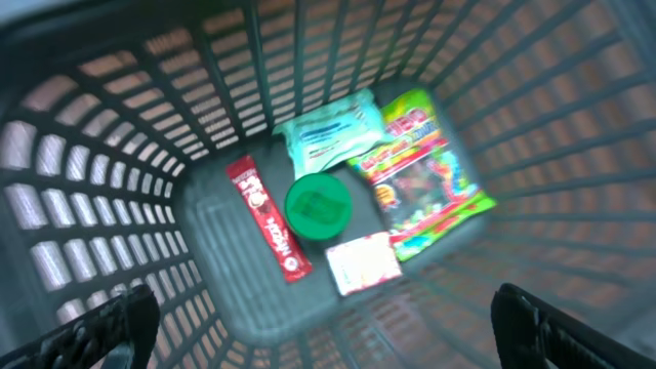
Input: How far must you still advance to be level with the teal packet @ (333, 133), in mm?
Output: It's 306 mm.
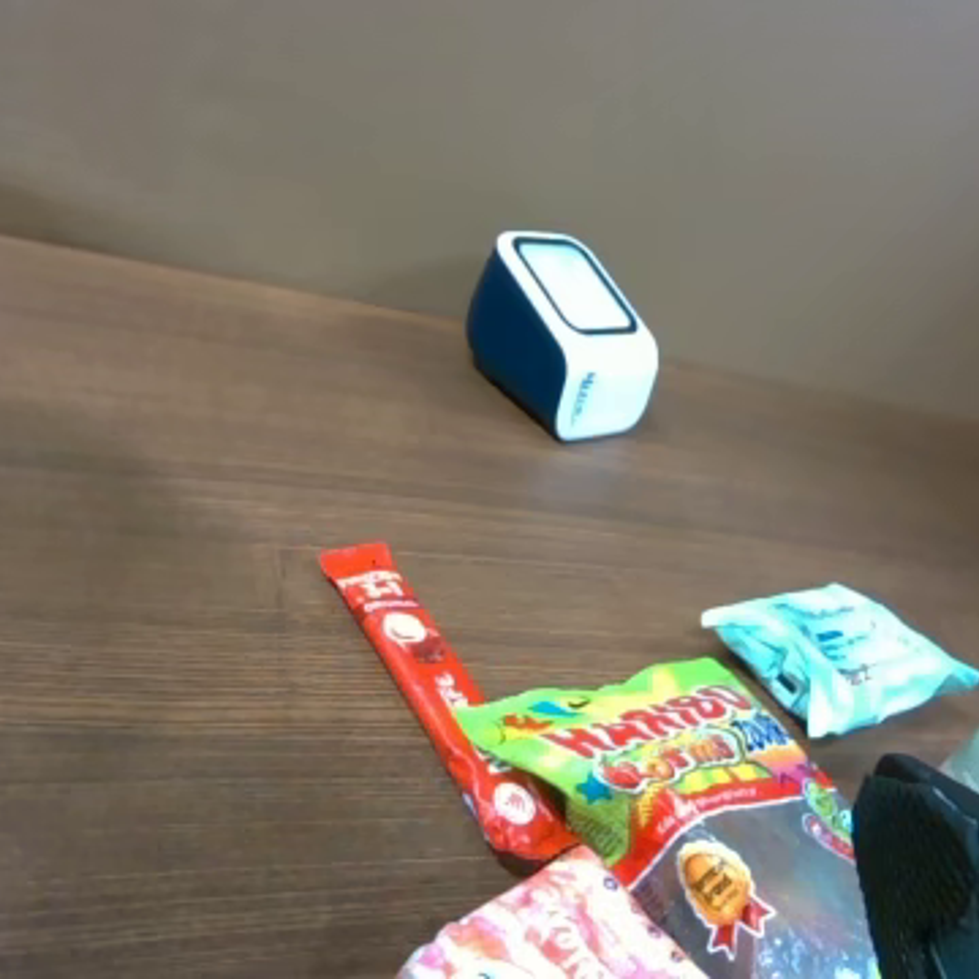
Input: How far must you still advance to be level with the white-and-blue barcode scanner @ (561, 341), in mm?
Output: It's 435 mm.
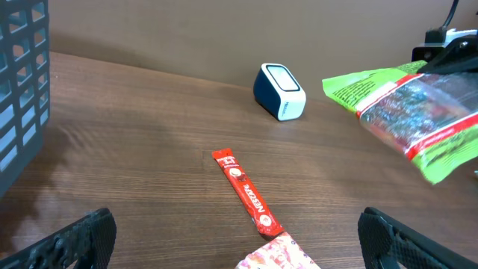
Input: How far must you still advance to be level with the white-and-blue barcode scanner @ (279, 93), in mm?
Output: It's 434 mm.
